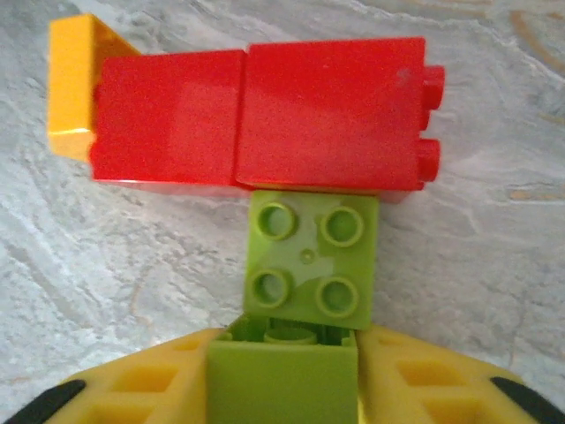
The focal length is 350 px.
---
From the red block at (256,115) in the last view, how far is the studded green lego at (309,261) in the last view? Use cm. 3.5 centimetres
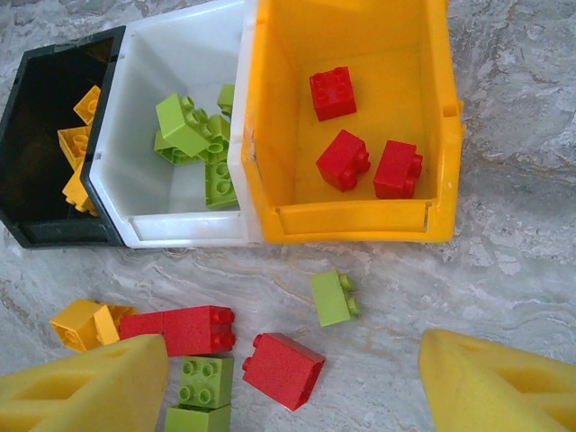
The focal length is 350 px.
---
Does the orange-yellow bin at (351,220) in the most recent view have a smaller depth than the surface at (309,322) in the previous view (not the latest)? nope
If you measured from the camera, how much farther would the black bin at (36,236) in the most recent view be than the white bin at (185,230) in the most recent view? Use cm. 5.0 centimetres
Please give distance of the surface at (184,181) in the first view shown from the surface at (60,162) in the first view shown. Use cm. 7.6 centimetres
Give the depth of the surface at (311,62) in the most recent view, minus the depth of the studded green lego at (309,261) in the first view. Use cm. 22.5 centimetres
